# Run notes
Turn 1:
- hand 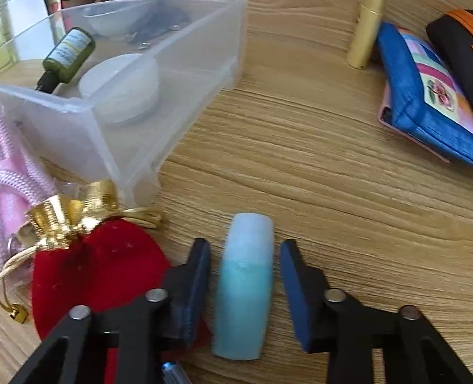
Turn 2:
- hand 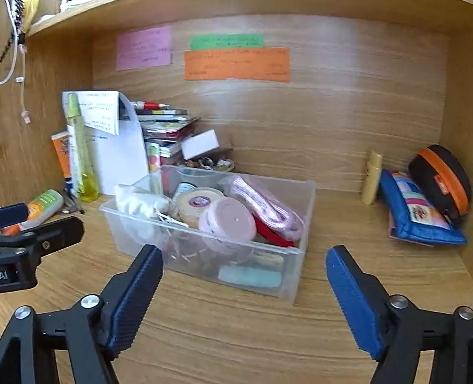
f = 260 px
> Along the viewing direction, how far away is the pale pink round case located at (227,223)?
27.4 cm
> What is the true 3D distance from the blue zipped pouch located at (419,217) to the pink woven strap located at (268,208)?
22.2 cm
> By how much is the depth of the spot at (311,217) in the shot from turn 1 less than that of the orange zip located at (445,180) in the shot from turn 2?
14.1 cm
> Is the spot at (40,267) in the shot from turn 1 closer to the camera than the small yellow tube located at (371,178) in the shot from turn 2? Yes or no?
yes
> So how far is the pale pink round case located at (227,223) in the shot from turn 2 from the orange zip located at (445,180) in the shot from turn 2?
32.1 cm
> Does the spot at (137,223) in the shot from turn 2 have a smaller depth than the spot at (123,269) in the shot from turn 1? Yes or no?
no
